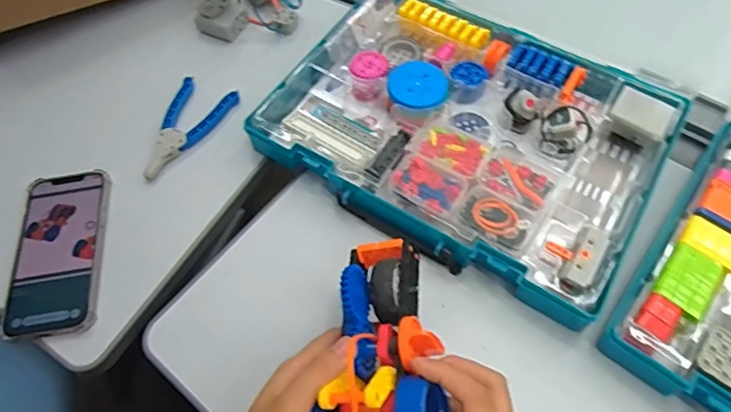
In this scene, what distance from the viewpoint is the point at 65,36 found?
65.1cm

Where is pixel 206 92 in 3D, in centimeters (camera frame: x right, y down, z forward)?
(-18.5, -13.3, 61.4)

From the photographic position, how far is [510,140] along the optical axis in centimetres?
55.0

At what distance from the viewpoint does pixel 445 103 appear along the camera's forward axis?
550 millimetres

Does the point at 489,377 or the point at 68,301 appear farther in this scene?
the point at 68,301

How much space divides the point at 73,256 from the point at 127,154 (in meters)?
0.323

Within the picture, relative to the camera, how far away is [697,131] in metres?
0.554

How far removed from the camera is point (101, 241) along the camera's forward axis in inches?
20.09

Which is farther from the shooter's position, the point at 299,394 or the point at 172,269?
the point at 172,269

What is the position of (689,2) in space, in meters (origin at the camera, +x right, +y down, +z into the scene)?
(0.395, -0.250, 0.657)

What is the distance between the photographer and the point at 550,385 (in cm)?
45.9

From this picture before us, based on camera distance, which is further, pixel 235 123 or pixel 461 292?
pixel 235 123

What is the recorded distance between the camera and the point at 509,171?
1.677 ft

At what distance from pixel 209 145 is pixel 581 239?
0.374 meters

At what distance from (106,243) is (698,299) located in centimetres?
50.8

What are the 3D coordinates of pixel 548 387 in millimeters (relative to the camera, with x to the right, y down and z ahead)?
(147, 144, 459)

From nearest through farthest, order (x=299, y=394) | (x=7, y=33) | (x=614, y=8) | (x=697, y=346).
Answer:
(x=299, y=394) < (x=697, y=346) < (x=7, y=33) < (x=614, y=8)

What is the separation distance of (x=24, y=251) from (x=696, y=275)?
585 mm

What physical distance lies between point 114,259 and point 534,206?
388 millimetres

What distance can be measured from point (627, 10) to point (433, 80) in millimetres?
303

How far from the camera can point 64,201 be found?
1.751ft

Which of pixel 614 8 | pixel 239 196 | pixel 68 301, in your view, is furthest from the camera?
pixel 614 8

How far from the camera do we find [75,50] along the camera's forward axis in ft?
2.198
